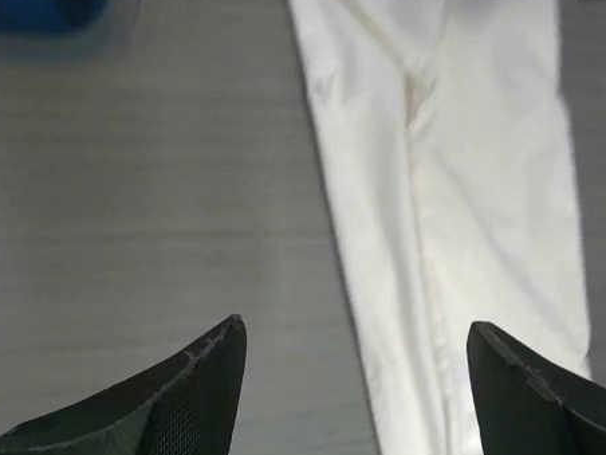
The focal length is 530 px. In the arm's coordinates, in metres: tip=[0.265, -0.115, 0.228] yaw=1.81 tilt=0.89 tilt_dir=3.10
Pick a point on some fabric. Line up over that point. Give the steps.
Fabric: at (432, 59)
Spot straight below the gripper: (256, 279)
Offset right in the picture ≈ 0.130 m
Offset up in the picture ≈ 0.162 m
Picture right, in the arm's axes = (cos(yaw), sin(yaw)) = (cos(1.81), sin(1.81)) = (-0.237, 0.972)
Picture up, in the arm's axes = (-sin(yaw), cos(yaw)) = (-0.972, -0.237)
Move = offset right * picture right + offset up * picture up = 0.130 * (-0.237, 0.972) + 0.162 * (-0.972, -0.237) = (-0.188, 0.088) m
New position = tip + move = (0.265, -0.115) + (-0.188, 0.088) = (0.077, -0.027) m
Length of the move = sqrt((-0.188)^2 + 0.088^2) = 0.208 m
Lined up to begin with (within 0.02 m)? 0.208 >= 0.02, so no
